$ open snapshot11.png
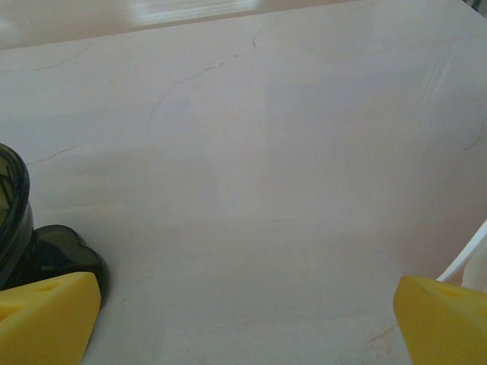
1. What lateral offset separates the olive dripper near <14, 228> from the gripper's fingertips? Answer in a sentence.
Compared with the fingertips, the olive dripper near <14, 228> sits off to the side by 80 millimeters to the left.
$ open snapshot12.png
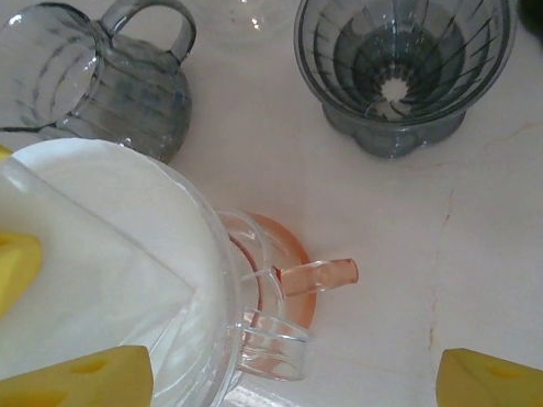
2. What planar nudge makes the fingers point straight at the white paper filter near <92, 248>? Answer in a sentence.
Getting the TCP in line with the white paper filter near <92, 248> takes 65 millimeters to the left and 0 millimeters up.
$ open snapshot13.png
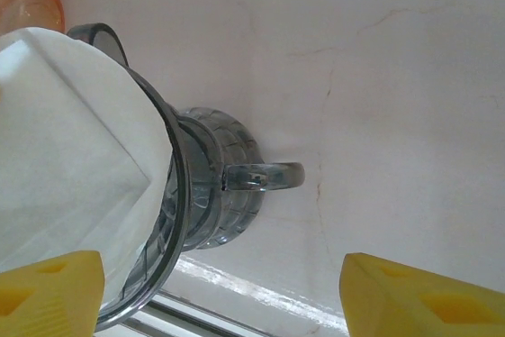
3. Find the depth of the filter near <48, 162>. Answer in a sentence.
From the lens, the filter near <48, 162> is about 127 millimeters away.
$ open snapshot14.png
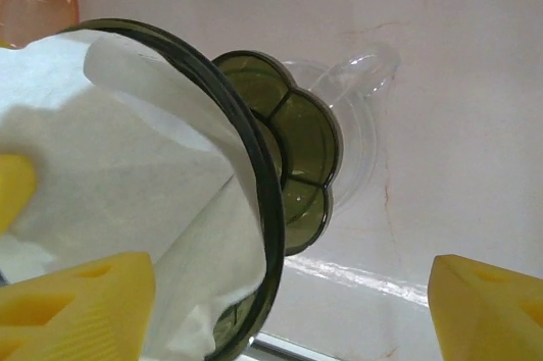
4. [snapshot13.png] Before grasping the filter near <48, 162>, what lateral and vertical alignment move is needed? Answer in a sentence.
For the TCP to aim directly at the filter near <48, 162>, the required in-plane correction is 63 millimeters to the left and 9 millimeters up.
